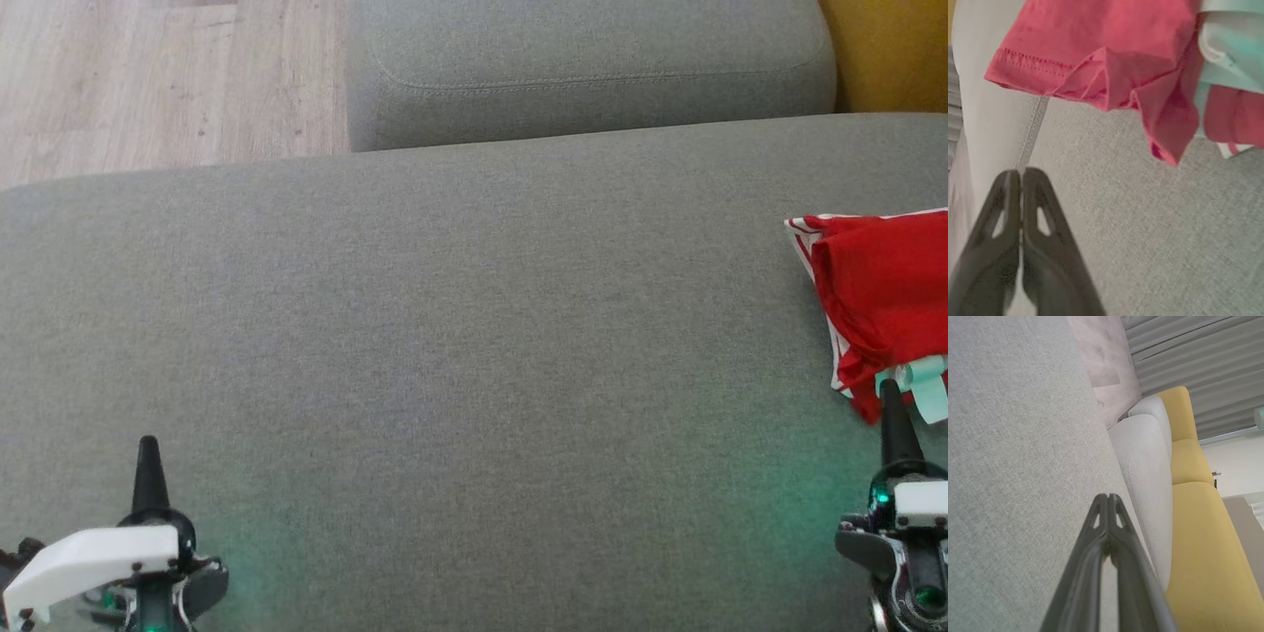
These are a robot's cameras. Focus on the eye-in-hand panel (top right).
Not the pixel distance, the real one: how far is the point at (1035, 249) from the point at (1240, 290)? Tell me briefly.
I'd say 10.4cm.
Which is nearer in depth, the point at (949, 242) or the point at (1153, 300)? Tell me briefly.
The point at (1153, 300).
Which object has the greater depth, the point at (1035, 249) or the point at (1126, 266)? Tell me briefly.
The point at (1126, 266) is more distant.
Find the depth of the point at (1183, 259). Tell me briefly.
Somewhere near 18.3cm.
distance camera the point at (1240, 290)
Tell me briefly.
Its depth is about 15.8cm.
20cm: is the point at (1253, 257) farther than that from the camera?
Nope
